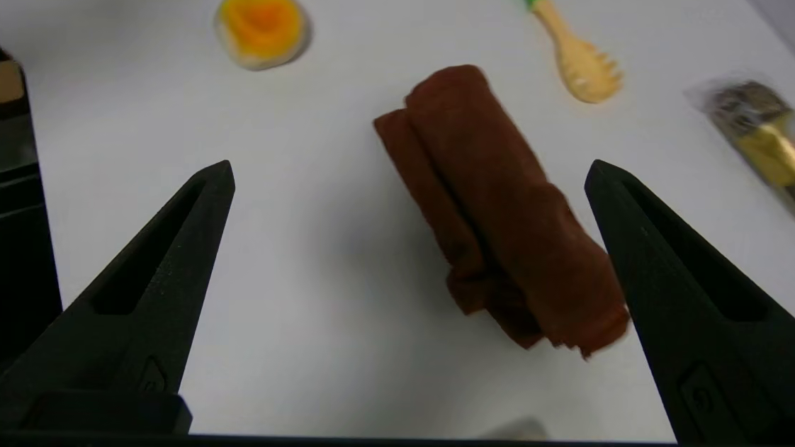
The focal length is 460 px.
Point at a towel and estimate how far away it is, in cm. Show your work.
Pixel: (502, 210)
Edge pixels: (406, 96), (586, 358)
Size in the image = √((586 − 406)² + (358 − 96)²) = 318 px
Physical size ≈ 19.9 cm
Distance = focal length × physical size ÷ size in the image = 460 × 19.9 ÷ 318 = 28.8 cm
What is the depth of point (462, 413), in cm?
27.6
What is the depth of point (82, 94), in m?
0.32
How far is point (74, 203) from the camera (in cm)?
28.8
